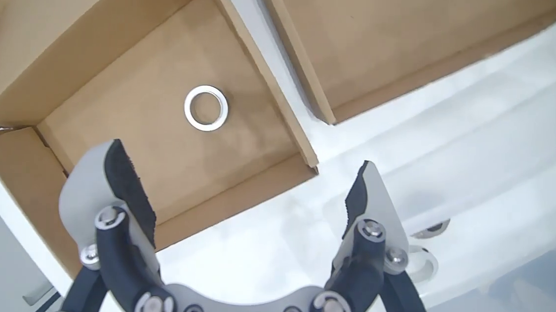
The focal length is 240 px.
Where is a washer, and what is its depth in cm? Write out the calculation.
Location: (204, 88)
Edges: (206, 85), (206, 131)
Apparent span = 131 - 85 = 46 px
Physical span ~ 4.9 cm
Depth = focal length * physical span / apparent span = 240 * 4.9 / 46 = 25.6 cm
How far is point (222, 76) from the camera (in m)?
0.258
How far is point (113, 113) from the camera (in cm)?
28.9
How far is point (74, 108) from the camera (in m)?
0.296
